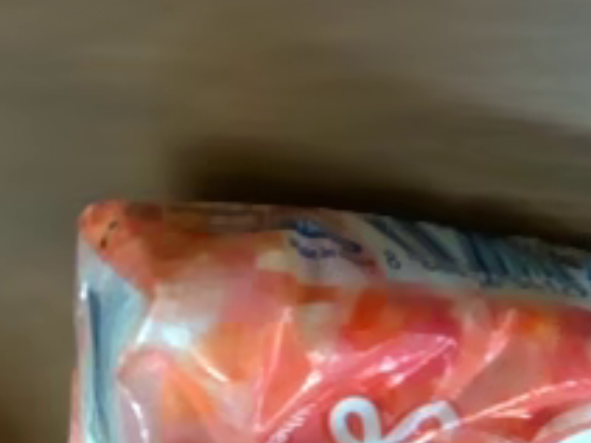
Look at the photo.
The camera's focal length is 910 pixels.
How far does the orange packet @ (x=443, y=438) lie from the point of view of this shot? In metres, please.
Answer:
0.094 m
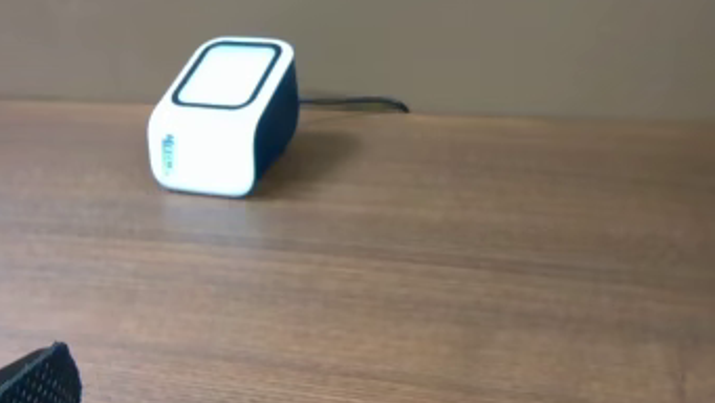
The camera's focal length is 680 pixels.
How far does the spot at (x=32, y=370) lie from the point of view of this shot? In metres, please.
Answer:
0.089 m
